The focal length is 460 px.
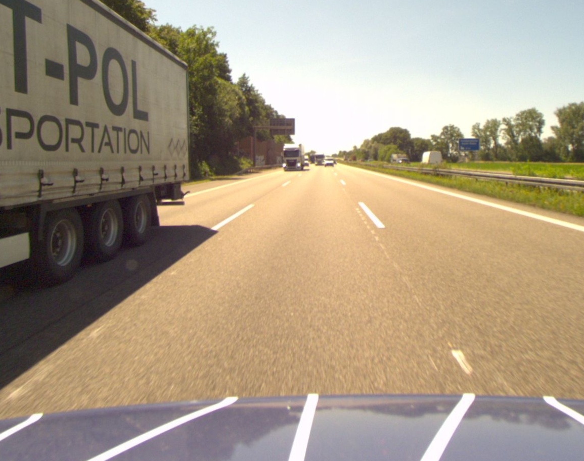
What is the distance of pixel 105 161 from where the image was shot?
6982mm

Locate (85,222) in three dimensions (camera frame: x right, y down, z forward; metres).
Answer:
(-3.04, -0.15, 7.03)

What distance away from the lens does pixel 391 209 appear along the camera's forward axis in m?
14.7

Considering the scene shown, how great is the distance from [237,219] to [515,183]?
38.0ft

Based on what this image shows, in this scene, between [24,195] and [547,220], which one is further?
[547,220]

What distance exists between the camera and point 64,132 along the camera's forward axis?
5865 mm

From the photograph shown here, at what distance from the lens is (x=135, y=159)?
8.15m

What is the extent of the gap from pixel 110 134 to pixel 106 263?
2.00 metres

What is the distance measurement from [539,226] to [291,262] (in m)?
6.40

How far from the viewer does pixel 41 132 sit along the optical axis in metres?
5.38

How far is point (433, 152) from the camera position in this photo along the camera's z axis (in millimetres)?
63475

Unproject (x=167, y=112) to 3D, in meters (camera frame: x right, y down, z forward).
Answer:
(-2.70, -2.57, 9.83)

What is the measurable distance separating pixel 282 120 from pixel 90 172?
232 feet

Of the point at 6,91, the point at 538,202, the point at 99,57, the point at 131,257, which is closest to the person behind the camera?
the point at 6,91

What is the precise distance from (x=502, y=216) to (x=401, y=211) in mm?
2944

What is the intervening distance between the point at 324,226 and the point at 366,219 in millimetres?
1705

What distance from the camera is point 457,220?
1159cm

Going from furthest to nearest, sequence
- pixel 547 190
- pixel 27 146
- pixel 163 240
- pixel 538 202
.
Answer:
1. pixel 547 190
2. pixel 538 202
3. pixel 163 240
4. pixel 27 146

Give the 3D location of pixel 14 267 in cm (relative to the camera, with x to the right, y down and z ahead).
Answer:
(-299, 38, 524)

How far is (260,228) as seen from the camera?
11212 mm

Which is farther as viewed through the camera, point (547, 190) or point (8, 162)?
point (547, 190)

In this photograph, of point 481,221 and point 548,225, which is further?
point 481,221

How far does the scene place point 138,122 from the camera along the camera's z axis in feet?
27.3
